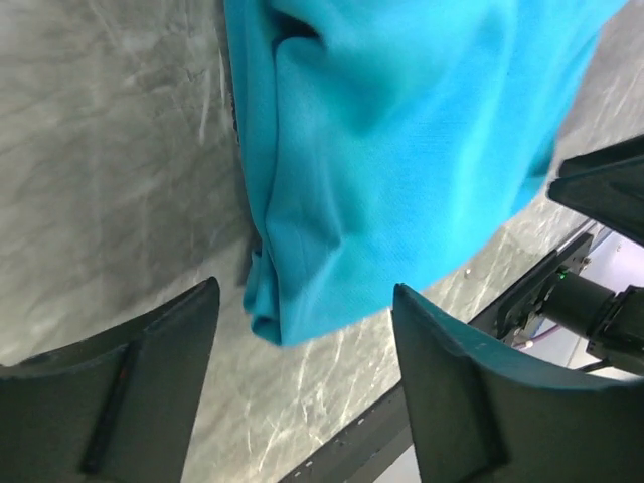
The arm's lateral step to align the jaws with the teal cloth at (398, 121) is 36 mm right.
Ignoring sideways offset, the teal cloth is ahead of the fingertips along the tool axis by 55 mm.
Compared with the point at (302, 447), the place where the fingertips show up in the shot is higher.
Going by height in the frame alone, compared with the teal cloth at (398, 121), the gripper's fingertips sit lower.
